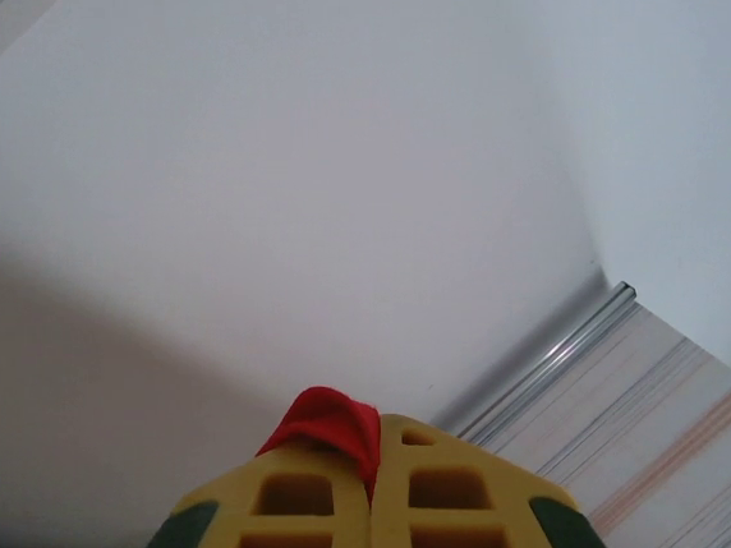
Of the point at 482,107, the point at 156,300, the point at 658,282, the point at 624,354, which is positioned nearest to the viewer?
the point at 156,300

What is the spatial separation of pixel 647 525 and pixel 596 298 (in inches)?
16.54

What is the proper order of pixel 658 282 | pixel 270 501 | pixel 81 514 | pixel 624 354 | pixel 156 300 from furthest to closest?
pixel 658 282, pixel 624 354, pixel 81 514, pixel 156 300, pixel 270 501

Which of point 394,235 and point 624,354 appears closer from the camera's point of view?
point 394,235

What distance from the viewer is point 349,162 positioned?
24.50 inches

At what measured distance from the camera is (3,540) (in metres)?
0.70

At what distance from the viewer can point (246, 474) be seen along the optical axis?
0.07 meters

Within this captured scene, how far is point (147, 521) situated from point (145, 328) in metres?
0.39

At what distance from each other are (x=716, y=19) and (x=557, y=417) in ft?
2.35

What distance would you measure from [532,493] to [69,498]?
83.3 centimetres

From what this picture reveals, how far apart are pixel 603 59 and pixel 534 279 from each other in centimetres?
38.6

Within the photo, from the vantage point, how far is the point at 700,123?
0.89 meters

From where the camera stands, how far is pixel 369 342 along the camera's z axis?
818 mm

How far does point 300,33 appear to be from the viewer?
512 millimetres

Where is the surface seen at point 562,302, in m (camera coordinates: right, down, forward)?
(0.397, 0.056, 1.004)

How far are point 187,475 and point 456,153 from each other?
644 millimetres

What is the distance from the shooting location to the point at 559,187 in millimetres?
817

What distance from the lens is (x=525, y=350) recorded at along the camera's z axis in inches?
40.56

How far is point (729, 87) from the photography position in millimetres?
876

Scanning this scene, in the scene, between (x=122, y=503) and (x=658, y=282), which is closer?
(x=122, y=503)

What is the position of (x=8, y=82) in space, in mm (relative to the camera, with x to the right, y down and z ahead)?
(-316, -169, 429)

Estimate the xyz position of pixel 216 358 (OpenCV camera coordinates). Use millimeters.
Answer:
(-206, 117, 693)

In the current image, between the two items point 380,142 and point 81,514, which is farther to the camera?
point 81,514
